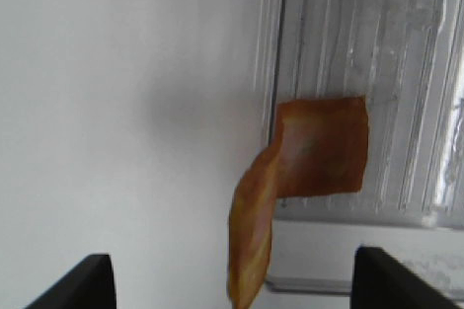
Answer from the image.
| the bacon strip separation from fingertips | 10.5 centimeters |
